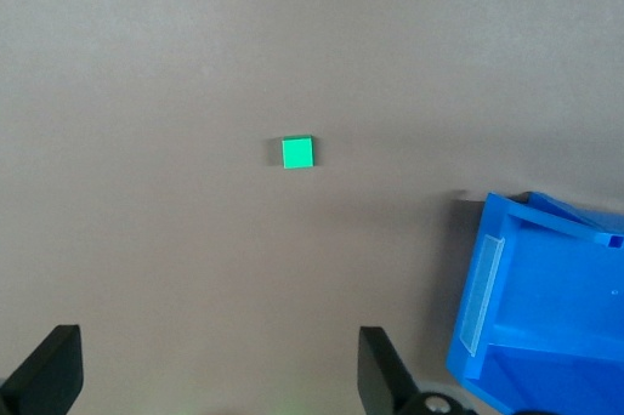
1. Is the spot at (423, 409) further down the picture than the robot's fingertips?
Yes.
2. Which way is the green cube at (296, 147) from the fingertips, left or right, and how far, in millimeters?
Something like 67 millimeters to the right.
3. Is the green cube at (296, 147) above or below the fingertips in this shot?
In the shot, the green cube at (296, 147) is above the fingertips.
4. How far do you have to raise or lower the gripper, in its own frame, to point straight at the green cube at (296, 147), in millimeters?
Go 65 millimeters up.
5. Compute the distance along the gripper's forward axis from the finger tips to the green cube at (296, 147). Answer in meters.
Roughly 0.422 meters ahead of the tips.
